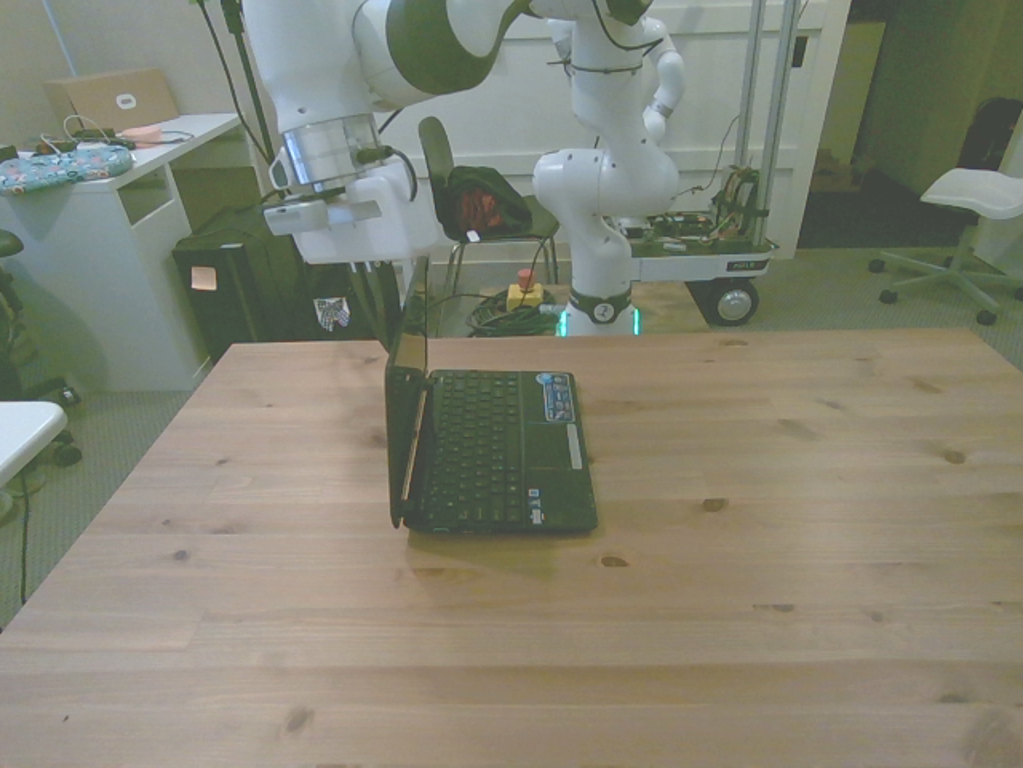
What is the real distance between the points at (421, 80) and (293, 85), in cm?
10.8
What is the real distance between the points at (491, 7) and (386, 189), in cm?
18.7
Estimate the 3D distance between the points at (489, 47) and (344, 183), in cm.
17.4
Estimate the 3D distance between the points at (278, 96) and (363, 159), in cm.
8.6
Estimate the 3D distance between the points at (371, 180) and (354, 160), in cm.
3.5
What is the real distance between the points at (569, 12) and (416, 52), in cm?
42.6
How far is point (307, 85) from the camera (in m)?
0.523
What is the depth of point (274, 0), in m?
0.498
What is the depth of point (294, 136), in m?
0.539
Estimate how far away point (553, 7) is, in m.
0.844
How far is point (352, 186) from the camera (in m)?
0.552
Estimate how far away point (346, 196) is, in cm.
56.6
